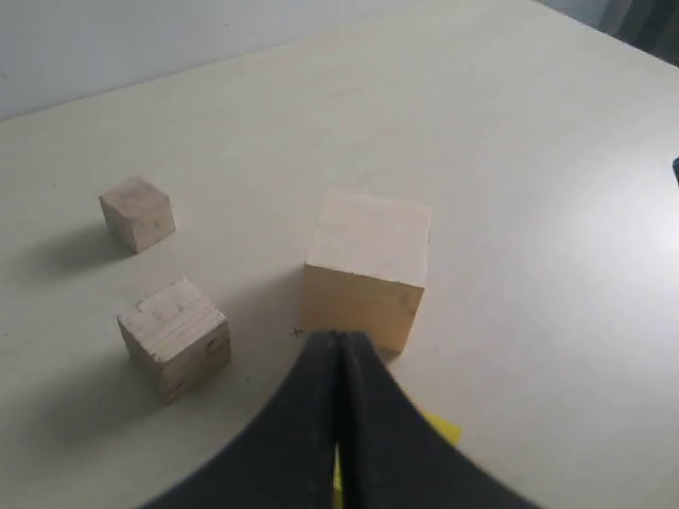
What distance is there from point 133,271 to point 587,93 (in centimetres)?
60.0

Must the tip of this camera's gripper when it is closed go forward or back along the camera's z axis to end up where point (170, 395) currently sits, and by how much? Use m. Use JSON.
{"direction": "forward", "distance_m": 0.220}

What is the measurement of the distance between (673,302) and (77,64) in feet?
2.026

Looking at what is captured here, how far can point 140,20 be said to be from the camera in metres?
0.566

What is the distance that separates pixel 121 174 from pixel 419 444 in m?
0.486

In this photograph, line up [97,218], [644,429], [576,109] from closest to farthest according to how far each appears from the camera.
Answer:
1. [644,429]
2. [97,218]
3. [576,109]

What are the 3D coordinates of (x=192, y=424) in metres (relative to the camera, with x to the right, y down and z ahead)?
(-0.094, 0.125, 0.340)

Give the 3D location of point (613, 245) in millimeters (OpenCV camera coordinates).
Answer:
(260, 14, 497)

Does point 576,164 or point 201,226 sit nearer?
point 201,226

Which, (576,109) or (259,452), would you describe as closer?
(259,452)

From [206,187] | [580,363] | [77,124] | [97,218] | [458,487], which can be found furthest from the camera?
[77,124]

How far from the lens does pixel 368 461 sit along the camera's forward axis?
0.069m

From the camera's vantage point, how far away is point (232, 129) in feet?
1.861

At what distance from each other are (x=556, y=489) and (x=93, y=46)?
1.886ft

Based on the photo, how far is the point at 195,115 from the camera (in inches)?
22.80

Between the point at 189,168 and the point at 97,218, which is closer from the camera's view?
the point at 97,218

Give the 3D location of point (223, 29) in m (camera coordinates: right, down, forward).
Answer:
(-0.139, -0.246, 0.640)

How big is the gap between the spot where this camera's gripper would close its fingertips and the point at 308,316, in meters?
0.260

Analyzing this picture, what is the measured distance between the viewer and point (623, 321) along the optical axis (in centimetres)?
43.4

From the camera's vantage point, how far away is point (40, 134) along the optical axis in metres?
0.531

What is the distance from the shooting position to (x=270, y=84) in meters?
0.639

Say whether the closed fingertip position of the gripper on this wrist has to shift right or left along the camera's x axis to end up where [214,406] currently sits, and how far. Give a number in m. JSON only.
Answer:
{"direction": "left", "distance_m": 0.083}

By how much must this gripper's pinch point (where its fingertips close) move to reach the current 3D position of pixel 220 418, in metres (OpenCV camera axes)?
(-0.079, 0.091, 0.225)

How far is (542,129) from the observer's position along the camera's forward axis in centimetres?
62.3

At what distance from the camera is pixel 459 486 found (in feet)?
0.207

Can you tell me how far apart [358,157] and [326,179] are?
2.07 inches

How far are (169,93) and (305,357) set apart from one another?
567 mm
